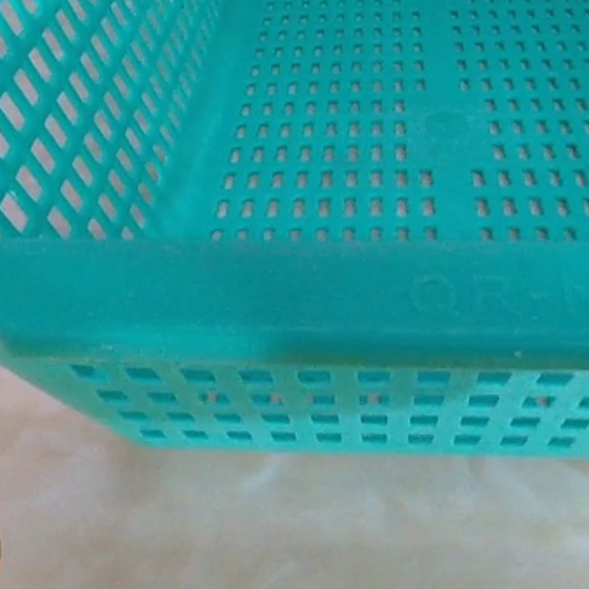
the teal basket at <273, 152> forward distance from tips along the approach axis ... 0.185 meters
claw alignment to the teal basket at <273, 152> ... 0.022 meters to the left, 0.001 meters up
